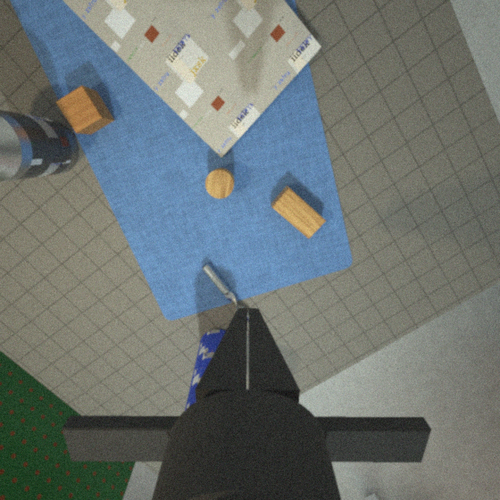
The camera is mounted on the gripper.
remaining stroke from the fingertips to the cylinder @ [220, 183] (millimetres): 163
the block @ [297, 212] offset above or below gripper aim (wrist camera) (millimetres; count down as positive): -30
Fingers up or down in cam image for the book: up
gripper advance to level with the block @ [297, 212] (millimetres): 176
the bottle lateral displacement from the jaws (millimetres; count right as positive): -196
